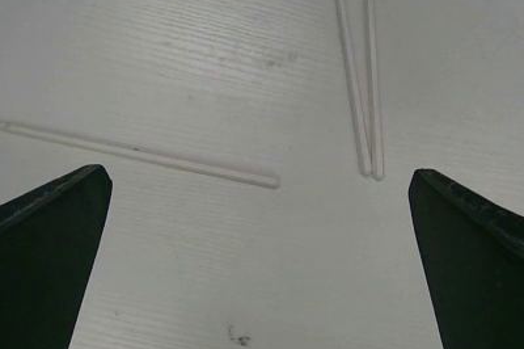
- how far is the thin white chopstick @ column 258, row 177 away from the gripper tips
A rough figure will do.
- Approx. 8 inches
